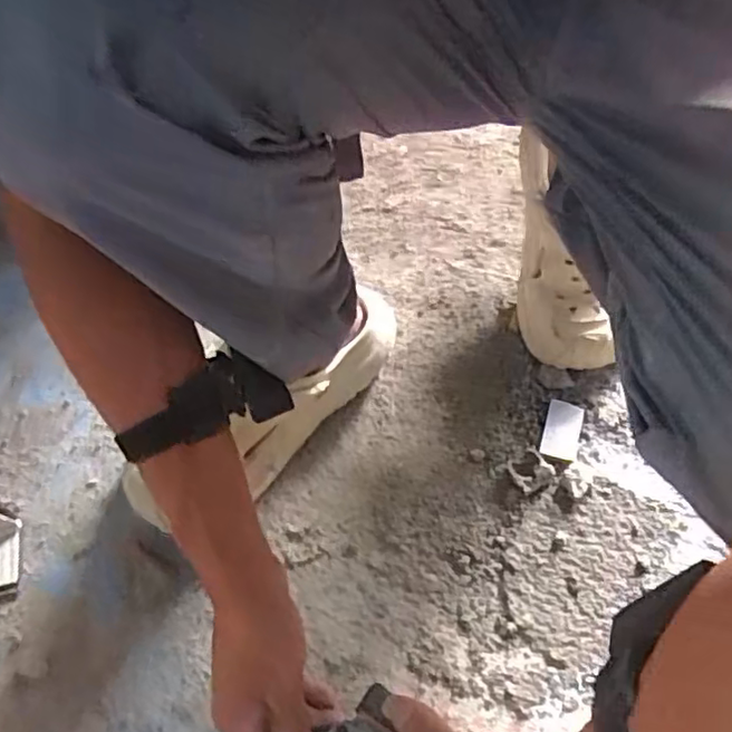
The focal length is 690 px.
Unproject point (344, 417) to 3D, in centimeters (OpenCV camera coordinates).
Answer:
(-2.1, 5.1, 67.4)

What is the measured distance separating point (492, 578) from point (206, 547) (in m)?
0.264

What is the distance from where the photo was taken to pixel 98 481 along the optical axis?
66.1 cm

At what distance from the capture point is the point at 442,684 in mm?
536

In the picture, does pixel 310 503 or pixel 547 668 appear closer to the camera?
pixel 547 668

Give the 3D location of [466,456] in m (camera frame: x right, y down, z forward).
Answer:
(0.095, 0.085, 0.640)

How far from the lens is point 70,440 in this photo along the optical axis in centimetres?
68.0

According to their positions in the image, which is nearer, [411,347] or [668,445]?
[668,445]

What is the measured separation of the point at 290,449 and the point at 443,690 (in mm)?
245

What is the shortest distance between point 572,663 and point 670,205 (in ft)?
1.270

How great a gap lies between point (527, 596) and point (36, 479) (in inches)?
18.48

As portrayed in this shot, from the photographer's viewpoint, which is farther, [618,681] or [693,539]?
[693,539]

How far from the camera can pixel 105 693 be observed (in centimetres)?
54.6

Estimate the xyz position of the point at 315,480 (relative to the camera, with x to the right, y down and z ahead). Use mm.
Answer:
(-48, 107, 642)

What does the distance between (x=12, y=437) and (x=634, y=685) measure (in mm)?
615

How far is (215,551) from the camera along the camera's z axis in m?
0.429

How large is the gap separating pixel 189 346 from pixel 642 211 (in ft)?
0.899

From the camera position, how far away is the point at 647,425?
1.010 ft

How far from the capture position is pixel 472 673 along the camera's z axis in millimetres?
539

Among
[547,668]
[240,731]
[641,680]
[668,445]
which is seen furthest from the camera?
[547,668]

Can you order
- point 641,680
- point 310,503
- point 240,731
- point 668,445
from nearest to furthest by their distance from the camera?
point 641,680, point 668,445, point 240,731, point 310,503

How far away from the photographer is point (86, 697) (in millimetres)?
545

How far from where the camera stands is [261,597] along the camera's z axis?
44.1 cm
